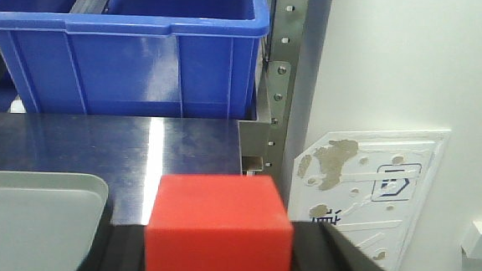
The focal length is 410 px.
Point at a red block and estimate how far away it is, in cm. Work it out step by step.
Location: (219, 230)
Endpoints: (146, 261), (289, 262)
Size in pixels = √((289 − 146)² + (262 − 261)²) = 143 px
Physical size ≈ 3.1 cm
Distance from the camera = focal length × physical size / size in pixels = 410 × 3.1 / 143 = 8.9 cm
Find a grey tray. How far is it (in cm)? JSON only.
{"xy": [23, 228], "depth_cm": 38.6}
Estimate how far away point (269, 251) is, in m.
0.088
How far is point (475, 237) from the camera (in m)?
0.975
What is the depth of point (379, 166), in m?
0.867
